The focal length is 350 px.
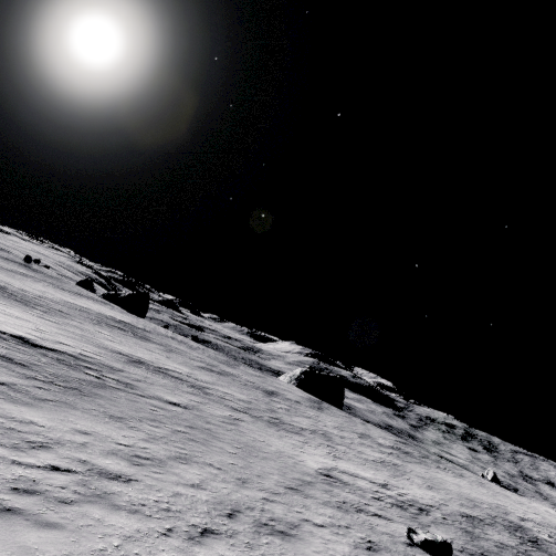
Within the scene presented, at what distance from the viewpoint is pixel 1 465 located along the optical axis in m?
6.98

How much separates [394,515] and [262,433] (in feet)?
25.5

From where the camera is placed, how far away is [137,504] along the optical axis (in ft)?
24.5

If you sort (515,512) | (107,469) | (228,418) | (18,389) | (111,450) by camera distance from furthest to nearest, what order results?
(515,512) → (228,418) → (18,389) → (111,450) → (107,469)

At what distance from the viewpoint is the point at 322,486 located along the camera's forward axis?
14466 millimetres

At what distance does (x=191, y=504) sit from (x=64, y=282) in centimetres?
7626

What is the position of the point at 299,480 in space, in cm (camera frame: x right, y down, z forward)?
(90, 795, 1405)

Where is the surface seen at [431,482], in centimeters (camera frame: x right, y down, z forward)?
(1178, 1556, 2637)

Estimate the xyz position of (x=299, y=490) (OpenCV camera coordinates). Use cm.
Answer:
(82, 759, 1280)

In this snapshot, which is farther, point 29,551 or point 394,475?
point 394,475

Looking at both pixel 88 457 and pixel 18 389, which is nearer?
pixel 88 457

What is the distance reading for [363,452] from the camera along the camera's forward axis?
27.7 meters

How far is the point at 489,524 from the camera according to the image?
20.2 m

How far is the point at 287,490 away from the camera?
1230 centimetres

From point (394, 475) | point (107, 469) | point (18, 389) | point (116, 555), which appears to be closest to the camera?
point (116, 555)

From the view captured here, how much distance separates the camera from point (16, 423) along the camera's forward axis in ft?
29.6

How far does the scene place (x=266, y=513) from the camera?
963 cm

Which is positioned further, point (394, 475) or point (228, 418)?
point (394, 475)

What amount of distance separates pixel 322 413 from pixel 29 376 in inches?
1396

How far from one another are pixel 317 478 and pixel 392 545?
16.0ft

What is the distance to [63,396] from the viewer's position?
41.1ft

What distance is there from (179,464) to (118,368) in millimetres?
12203

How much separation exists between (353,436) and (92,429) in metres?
29.6
